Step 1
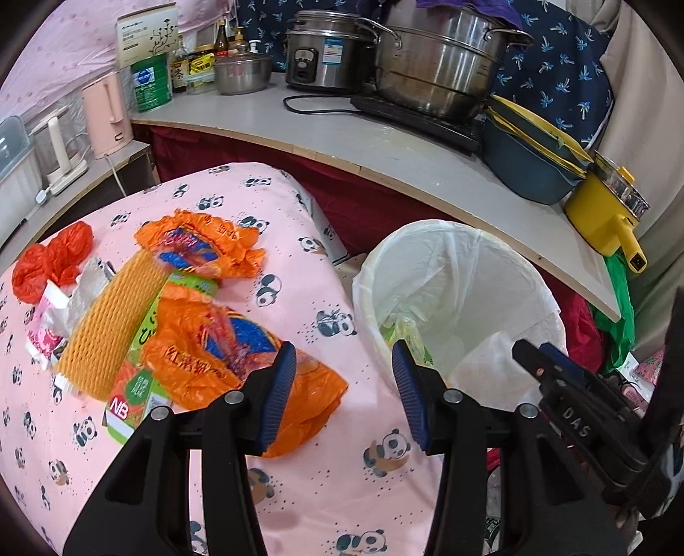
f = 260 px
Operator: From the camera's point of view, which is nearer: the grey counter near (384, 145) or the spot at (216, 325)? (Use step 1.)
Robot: The spot at (216, 325), it seems.
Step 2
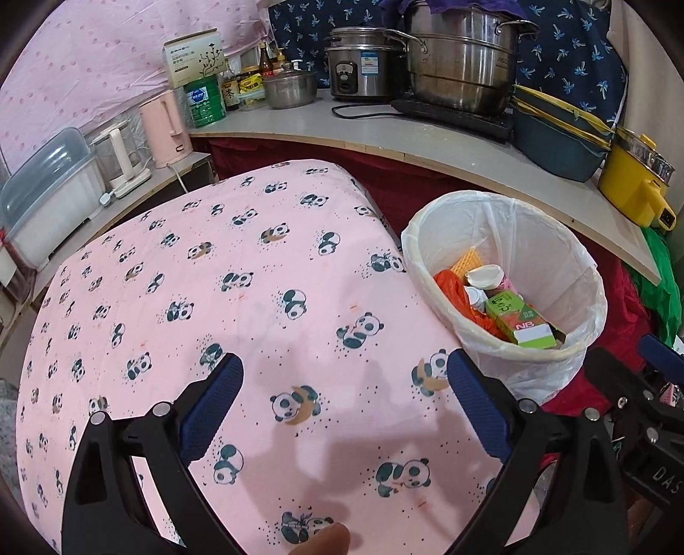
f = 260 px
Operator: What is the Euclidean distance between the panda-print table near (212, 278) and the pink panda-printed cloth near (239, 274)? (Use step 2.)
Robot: roughly 3.3 centimetres
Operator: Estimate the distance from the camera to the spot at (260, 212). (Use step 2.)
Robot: Approximately 33.7 centimetres.
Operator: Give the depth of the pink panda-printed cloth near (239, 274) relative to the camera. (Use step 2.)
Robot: About 26.3 centimetres.
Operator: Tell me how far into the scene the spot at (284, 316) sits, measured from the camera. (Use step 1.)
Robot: It's about 21.8 centimetres away.
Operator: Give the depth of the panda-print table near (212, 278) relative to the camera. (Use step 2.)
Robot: It's 26.2 centimetres away.
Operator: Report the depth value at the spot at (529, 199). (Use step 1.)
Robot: About 38.2 centimetres.
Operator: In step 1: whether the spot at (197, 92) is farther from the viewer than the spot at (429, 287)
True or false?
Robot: True.
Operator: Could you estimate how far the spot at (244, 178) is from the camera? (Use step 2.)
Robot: 41.7 centimetres.
